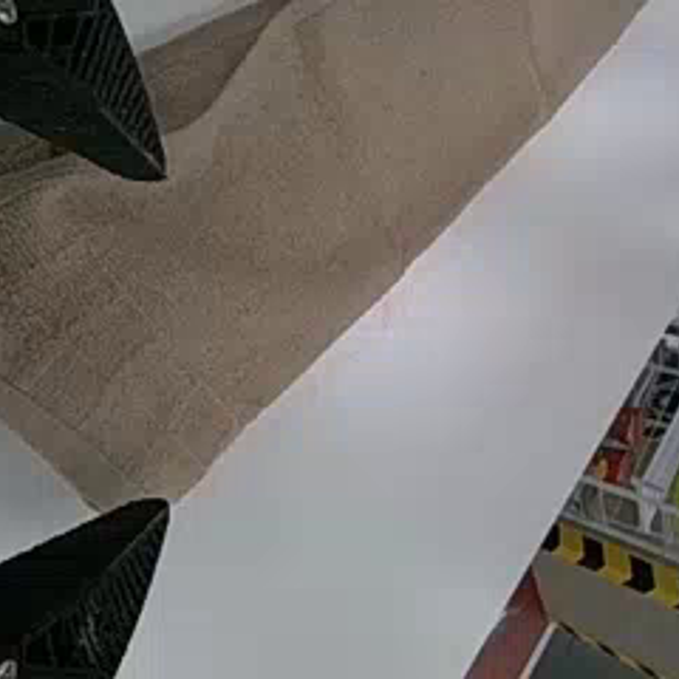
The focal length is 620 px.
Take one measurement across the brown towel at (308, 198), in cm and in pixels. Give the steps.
Actual span ~ 16.8 cm
Opposite edges: (156, 49), (392, 281)
Span in the image = sqrt((392 - 156)**2 + (281 - 49)**2) = 331 px
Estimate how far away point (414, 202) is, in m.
0.37
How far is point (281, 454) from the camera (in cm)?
34.5
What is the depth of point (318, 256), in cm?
32.1
